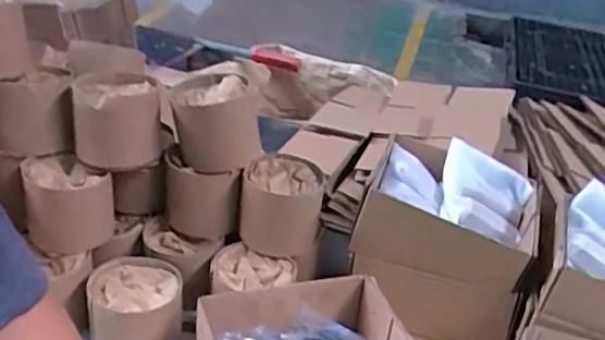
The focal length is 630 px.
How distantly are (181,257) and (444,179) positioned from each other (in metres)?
0.317

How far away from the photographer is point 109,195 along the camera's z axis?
71.3cm

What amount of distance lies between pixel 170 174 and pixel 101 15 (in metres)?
0.729

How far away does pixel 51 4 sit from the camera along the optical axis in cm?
122.8

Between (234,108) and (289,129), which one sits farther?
(289,129)

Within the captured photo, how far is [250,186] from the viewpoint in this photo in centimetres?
68.5

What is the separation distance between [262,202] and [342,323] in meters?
0.154

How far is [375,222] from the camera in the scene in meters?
0.662

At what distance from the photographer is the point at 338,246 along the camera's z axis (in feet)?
2.927

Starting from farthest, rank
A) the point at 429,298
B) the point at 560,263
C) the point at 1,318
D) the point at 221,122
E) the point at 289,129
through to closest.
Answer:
the point at 289,129 > the point at 221,122 > the point at 429,298 > the point at 560,263 > the point at 1,318

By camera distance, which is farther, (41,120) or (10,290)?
(41,120)

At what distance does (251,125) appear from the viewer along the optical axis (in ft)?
2.428

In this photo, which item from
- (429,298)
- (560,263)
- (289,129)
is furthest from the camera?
(289,129)

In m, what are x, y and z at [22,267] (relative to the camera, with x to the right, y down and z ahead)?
(-0.137, 0.048, 0.306)

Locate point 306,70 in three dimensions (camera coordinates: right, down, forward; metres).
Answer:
(0.010, -0.251, 1.583)

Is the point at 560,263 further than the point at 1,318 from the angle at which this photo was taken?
Yes

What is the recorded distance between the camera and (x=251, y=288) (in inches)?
25.70

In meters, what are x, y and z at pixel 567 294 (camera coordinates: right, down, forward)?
(0.258, 0.121, 0.611)

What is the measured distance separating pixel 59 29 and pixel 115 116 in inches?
23.42

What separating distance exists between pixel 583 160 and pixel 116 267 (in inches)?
25.39

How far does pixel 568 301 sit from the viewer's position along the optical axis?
0.612 m

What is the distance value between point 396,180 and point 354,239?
0.283 ft

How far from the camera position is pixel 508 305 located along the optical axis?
0.650 meters
